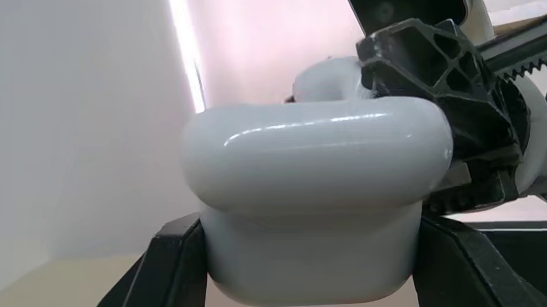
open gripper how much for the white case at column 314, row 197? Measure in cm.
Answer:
5 centimeters
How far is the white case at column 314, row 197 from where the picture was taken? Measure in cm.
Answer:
7 centimeters
